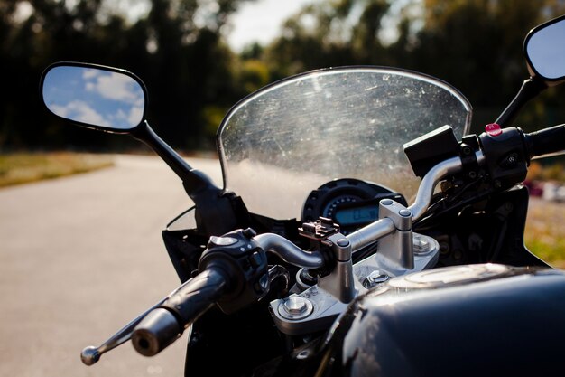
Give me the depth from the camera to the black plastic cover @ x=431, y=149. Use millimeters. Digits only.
1062
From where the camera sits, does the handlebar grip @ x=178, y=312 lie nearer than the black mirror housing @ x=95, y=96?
yep
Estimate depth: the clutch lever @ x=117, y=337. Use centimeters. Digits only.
77.0
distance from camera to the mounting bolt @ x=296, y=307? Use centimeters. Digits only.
87.9
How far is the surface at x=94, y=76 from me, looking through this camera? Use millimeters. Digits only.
1252
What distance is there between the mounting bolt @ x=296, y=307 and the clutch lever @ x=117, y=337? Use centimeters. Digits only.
20.2
